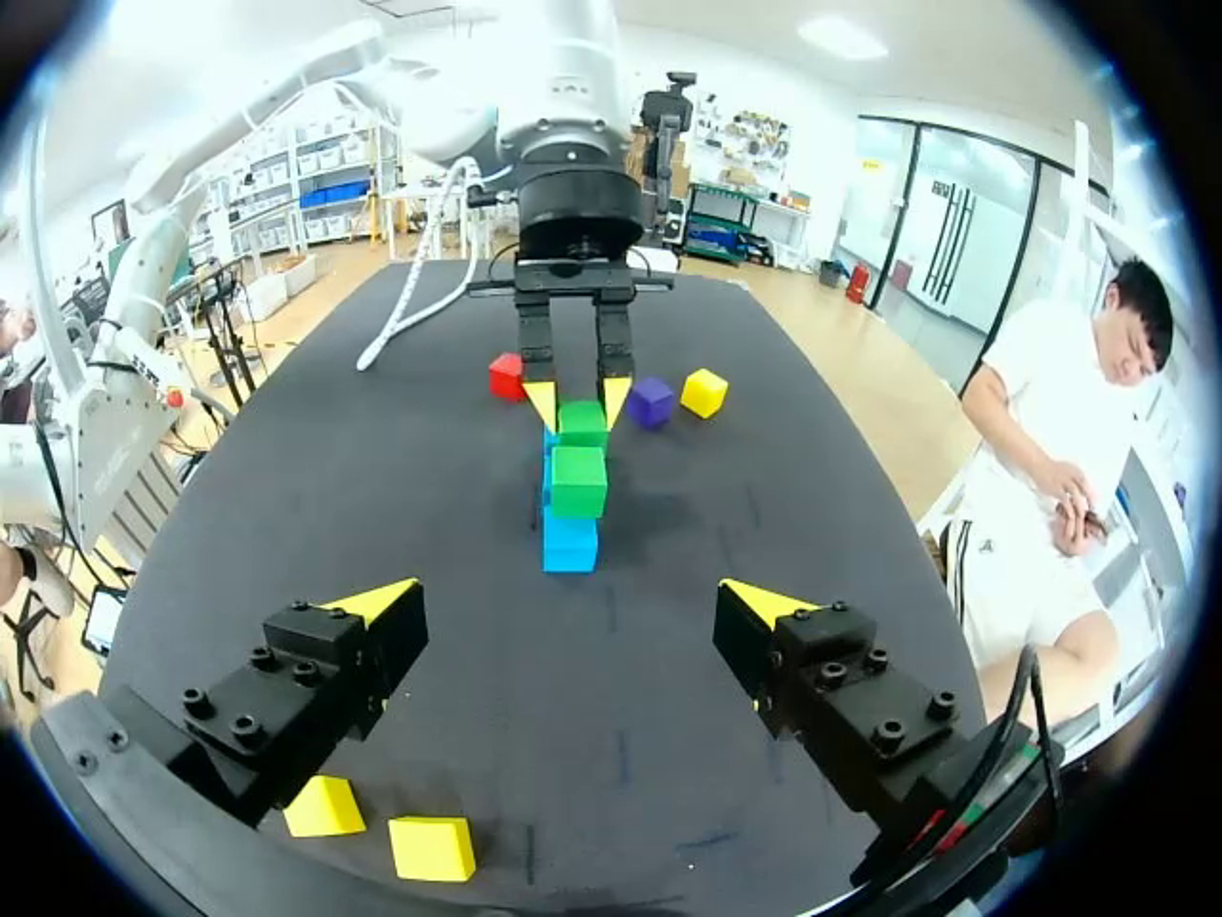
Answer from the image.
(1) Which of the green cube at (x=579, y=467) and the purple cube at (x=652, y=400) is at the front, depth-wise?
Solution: green cube
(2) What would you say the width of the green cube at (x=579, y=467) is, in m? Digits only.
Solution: 0.028
